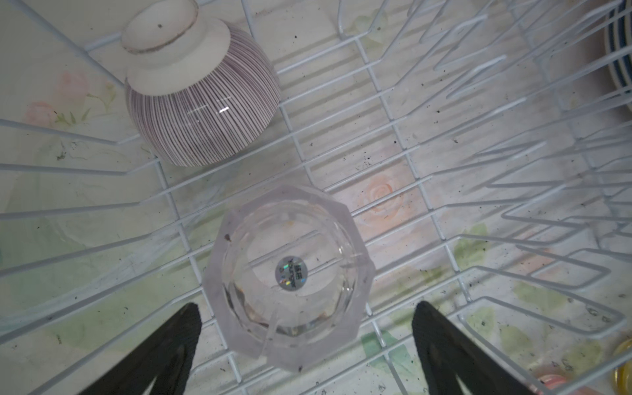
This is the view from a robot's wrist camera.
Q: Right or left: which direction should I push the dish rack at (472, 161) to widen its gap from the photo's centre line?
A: Right
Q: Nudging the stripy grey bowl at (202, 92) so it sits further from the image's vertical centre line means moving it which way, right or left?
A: Left
